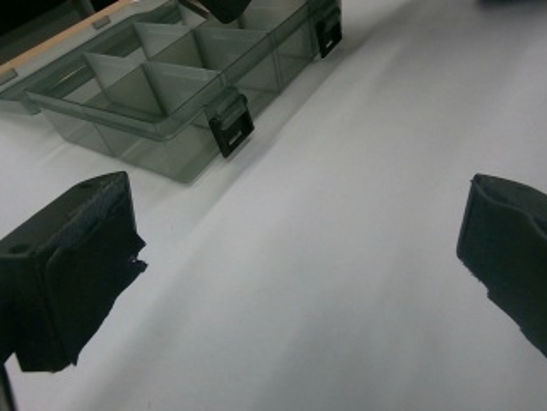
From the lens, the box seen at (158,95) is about 23.7 cm away.
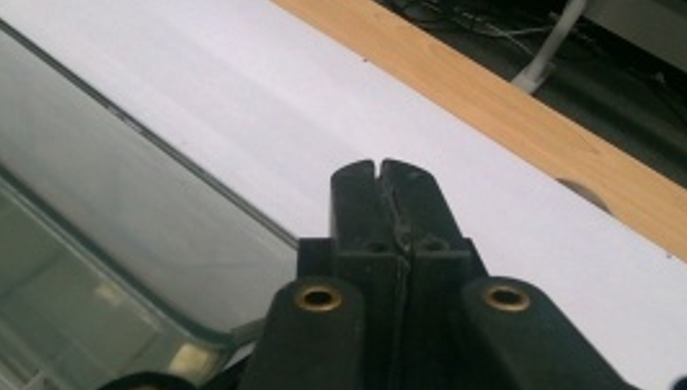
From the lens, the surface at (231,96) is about 28.8 cm away.
